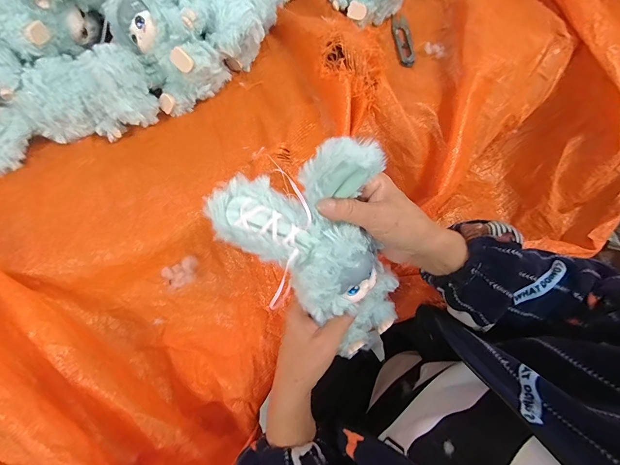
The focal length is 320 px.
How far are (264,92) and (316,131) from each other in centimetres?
9.0

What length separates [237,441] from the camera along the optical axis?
400mm

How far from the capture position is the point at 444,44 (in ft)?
1.528

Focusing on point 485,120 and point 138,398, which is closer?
point 138,398

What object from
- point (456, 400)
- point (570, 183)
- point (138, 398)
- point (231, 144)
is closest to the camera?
point (456, 400)

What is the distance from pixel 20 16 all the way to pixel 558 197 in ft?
2.523

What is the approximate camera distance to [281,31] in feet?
1.513

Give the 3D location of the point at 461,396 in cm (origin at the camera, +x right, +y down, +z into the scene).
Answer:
(13.8, 14.9, 29.4)

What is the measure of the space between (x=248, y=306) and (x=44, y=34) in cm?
38.3

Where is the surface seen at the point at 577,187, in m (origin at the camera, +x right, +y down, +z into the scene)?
(0.428, -0.073, 0.516)

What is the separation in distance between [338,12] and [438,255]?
37.9cm

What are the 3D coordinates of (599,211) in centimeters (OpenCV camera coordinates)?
(45.8, -3.3, 50.9)

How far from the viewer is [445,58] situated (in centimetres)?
45.0

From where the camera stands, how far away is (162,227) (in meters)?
0.366

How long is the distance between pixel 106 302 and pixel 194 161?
198 millimetres

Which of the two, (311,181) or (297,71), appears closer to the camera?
(311,181)

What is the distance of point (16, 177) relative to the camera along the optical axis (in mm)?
389

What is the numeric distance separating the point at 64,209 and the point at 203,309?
199 mm

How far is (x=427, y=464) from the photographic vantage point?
23.8cm

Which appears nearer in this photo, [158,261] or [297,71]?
[158,261]

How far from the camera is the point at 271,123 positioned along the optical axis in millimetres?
412

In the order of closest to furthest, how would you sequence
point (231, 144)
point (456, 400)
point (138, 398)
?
point (456, 400) → point (138, 398) → point (231, 144)

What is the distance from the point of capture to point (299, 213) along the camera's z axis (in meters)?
0.275
